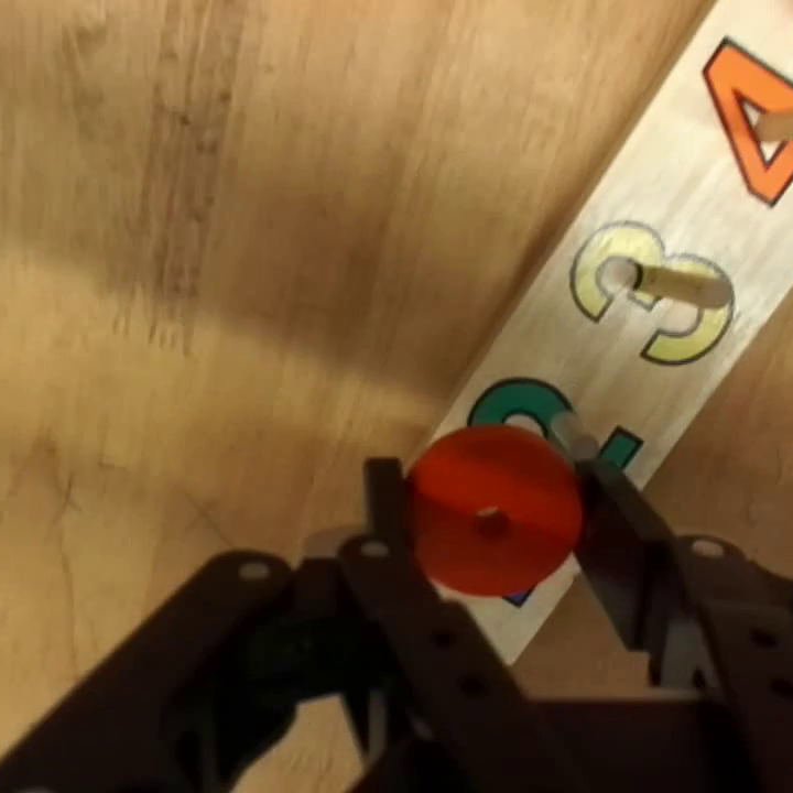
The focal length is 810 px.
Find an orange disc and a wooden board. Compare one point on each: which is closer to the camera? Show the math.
Orange disc: pixel (498, 508), depth ≈ 16.1 cm
Wooden board: pixel (713, 205), depth ≈ 19.2 cm
Comparison: 16.1 < 19.2
Answer: orange disc
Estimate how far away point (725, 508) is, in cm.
22.1
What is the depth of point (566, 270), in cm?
20.1
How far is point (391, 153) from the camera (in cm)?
20.2
